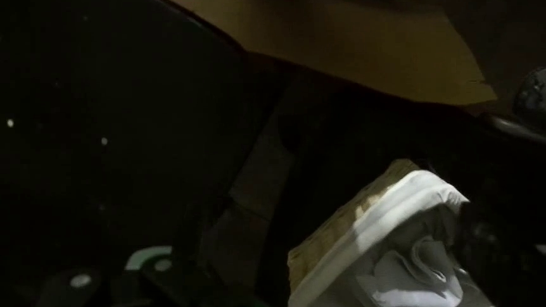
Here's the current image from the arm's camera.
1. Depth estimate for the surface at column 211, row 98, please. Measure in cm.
43.3cm
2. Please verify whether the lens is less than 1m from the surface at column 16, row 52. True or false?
true
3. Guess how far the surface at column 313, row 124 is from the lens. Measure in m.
0.816m
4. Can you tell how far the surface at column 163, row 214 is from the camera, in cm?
46.5cm
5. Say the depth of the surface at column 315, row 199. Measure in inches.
31.5in
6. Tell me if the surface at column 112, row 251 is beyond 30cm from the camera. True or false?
true
